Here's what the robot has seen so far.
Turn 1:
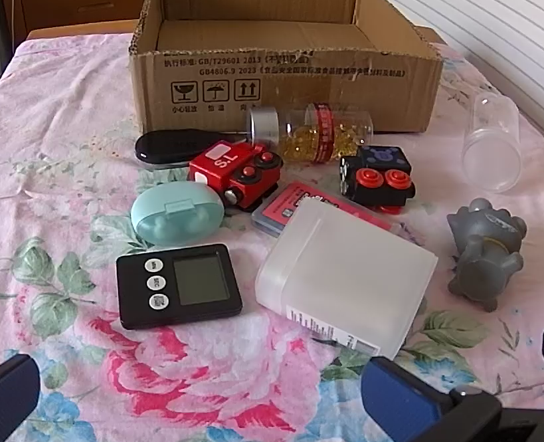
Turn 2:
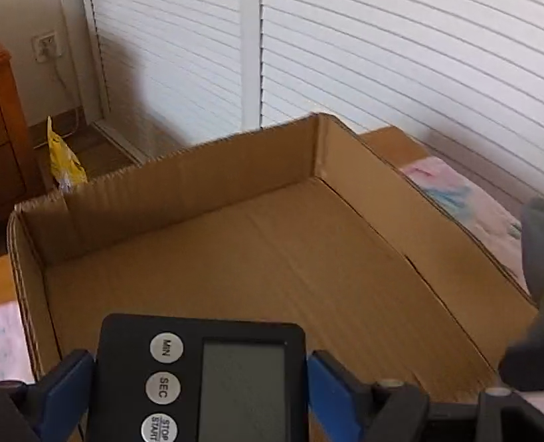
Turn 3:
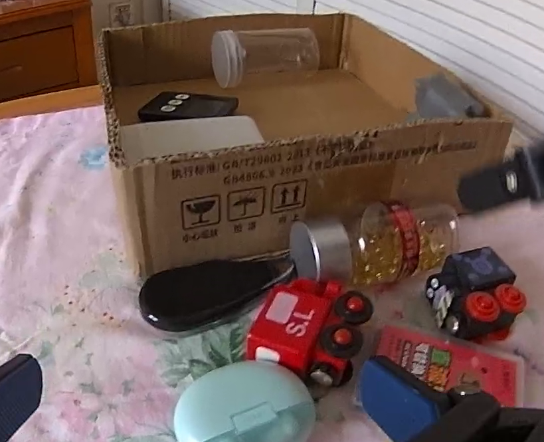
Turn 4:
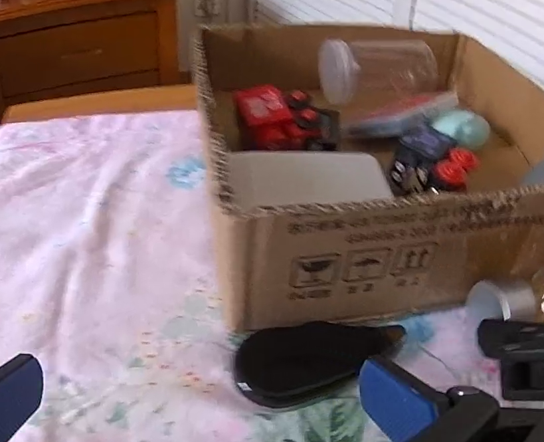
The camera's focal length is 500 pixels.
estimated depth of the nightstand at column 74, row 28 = 96 cm
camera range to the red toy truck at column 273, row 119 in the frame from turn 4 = 30 cm
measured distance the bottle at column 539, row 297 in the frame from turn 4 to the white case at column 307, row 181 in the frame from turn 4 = 13 cm
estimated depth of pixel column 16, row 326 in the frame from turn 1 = 25 cm
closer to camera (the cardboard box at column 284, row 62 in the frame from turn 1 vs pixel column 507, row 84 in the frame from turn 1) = The cardboard box at column 284, row 62 in the frame from turn 1
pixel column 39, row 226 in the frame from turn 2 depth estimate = 31 cm
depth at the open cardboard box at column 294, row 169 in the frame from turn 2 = 40 cm
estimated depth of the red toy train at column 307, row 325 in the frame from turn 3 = 22 cm
